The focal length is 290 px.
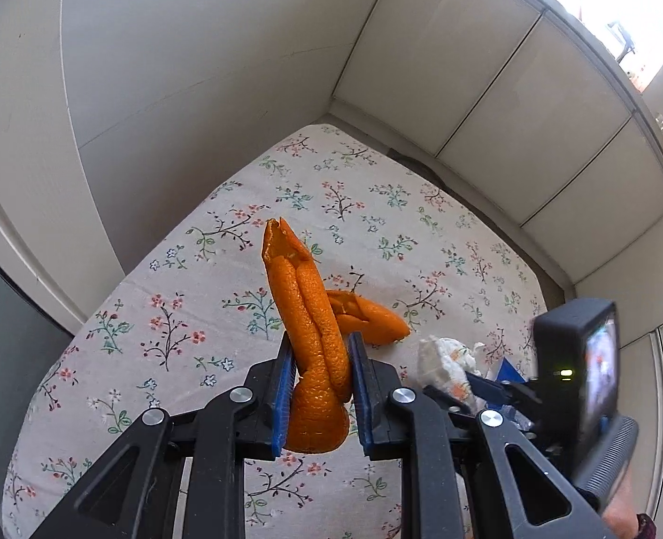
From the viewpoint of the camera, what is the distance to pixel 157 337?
18.2 cm

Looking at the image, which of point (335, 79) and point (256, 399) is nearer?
point (256, 399)

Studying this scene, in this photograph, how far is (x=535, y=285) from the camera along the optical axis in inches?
15.77

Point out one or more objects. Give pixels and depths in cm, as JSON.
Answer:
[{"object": "long peel", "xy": [311, 320], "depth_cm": 10.8}]

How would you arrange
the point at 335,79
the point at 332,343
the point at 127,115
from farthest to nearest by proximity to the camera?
the point at 335,79
the point at 127,115
the point at 332,343

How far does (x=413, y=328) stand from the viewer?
267mm

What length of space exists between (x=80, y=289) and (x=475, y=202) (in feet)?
3.449

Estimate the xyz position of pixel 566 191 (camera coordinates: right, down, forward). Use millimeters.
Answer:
(771, -252, 687)

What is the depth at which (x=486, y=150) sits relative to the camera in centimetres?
74.9

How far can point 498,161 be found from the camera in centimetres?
75.4

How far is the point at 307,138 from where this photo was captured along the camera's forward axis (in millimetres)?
361

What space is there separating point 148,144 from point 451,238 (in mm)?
405

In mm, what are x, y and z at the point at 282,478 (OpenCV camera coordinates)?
(-34, 148, 165)

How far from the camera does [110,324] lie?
0.552 feet

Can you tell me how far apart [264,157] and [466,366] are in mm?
315

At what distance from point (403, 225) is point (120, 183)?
0.351 metres

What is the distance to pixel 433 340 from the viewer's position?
0.234 meters

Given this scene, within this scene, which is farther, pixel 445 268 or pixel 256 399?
pixel 445 268
